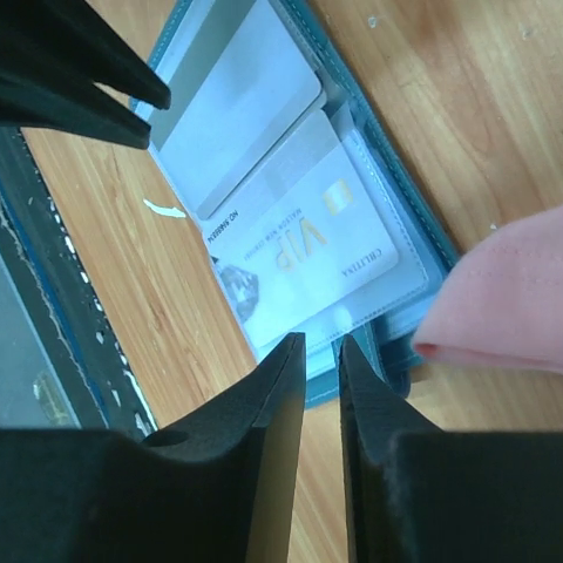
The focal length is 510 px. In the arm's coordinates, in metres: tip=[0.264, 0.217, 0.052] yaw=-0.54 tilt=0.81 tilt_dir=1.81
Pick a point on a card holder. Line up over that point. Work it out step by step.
Card holder: pixel (373, 307)
Spot straight below the gripper: (358, 322)
Error right in the picture ≈ 0.004 m
Error up in the picture ≈ 0.006 m
Picture right, in the arm's axes = (cos(yaw), sin(yaw)) = (cos(-0.54), sin(-0.54)) = (0.858, -0.514)
Picture up, in the arm's axes = (-sin(yaw), cos(yaw)) = (0.514, 0.858)
Move = error right × picture right + error up × picture up = 0.004 × (0.858, -0.514) + 0.006 × (0.514, 0.858) = (0.007, 0.003) m
Target = tip + move = (0.264, 0.217) + (0.007, 0.003) = (0.271, 0.220) m
Length of the move = √(0.007² + 0.003²) = 0.008 m
Lined up already (within 0.02 m)? 0.008 < 0.02, so yes
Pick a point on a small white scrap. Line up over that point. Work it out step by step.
Small white scrap: pixel (169, 214)
Spot straight below the gripper: (358, 322)
Error right in the picture ≈ -0.122 m
Error up in the picture ≈ 0.019 m
Picture right, in the arm's axes = (cos(yaw), sin(yaw)) = (cos(-0.54), sin(-0.54)) = (0.858, -0.514)
Picture up, in the arm's axes = (-sin(yaw), cos(yaw)) = (0.514, 0.858)
Move = error right × picture right + error up × picture up = -0.122 × (0.858, -0.514) + 0.019 × (0.514, 0.858) = (-0.095, 0.079) m
Target = tip + move = (0.264, 0.217) + (-0.095, 0.079) = (0.169, 0.296) m
Length of the move = √((-0.095)² + 0.079²) = 0.124 m
Lined up already (within 0.02 m)? 0.124 ≥ 0.02, so no
